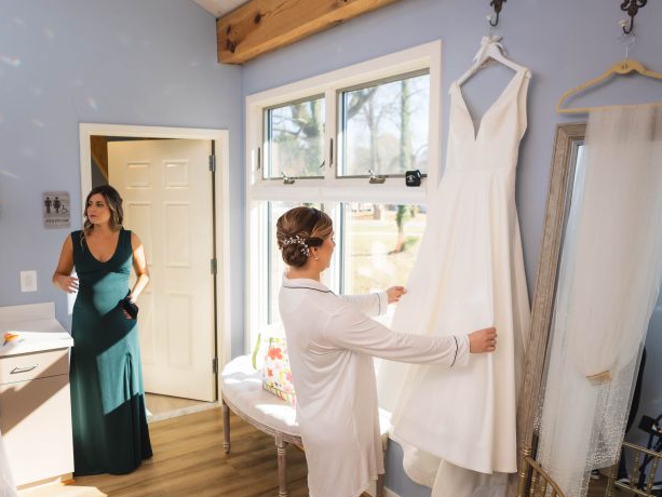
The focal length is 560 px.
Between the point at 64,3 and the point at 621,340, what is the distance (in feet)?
10.8

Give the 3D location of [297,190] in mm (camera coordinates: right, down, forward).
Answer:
(-200, -345, 3321)

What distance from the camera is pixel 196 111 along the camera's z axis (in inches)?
144

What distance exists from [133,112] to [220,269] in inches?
46.7

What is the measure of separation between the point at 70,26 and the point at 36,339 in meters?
1.79

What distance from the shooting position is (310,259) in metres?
1.92

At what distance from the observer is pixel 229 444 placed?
11.0 ft

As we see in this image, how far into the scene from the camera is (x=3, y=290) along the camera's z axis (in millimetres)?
3118

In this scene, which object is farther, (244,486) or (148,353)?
(148,353)

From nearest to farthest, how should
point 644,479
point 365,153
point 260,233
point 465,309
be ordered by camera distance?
point 644,479
point 465,309
point 365,153
point 260,233

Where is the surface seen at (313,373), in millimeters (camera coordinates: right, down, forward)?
(-61, 436, 1956)

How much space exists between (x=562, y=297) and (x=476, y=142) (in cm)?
65

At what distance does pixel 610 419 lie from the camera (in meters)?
1.71

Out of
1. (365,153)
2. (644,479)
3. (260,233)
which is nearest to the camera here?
(644,479)

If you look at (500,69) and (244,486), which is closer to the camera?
(500,69)

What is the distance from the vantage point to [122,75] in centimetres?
338

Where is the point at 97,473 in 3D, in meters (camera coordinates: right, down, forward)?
(-1.30, 1.26, 3.10)

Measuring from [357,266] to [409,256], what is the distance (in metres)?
0.41

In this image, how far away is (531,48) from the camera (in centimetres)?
199

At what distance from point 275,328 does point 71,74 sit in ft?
6.24

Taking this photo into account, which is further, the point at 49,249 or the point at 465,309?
the point at 49,249

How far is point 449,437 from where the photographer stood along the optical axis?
203 cm

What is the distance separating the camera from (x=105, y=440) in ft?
10.1
